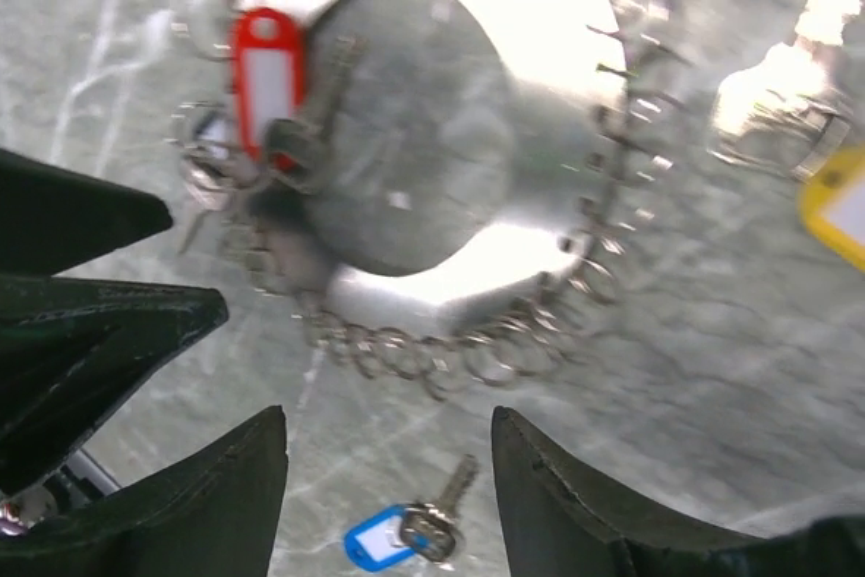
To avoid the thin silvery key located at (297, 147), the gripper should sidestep right.
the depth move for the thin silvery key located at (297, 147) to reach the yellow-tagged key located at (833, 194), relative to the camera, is closer
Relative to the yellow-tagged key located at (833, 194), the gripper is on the left.
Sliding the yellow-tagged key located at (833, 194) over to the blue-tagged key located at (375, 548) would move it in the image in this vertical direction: down.
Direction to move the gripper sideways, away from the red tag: right.
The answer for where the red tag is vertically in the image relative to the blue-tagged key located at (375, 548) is up.
